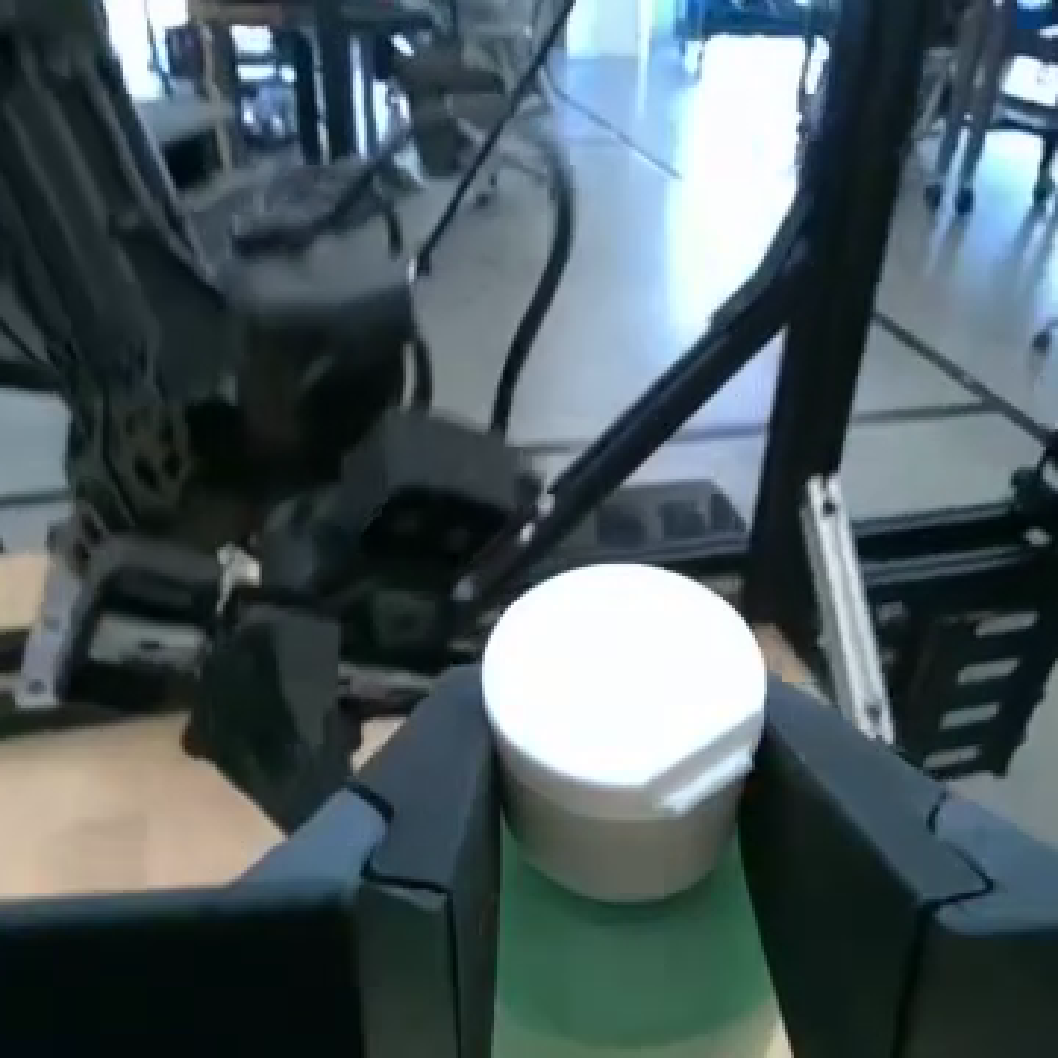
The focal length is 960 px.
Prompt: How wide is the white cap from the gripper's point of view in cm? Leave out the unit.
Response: 2.7

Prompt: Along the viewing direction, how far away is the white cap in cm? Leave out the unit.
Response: 9.2

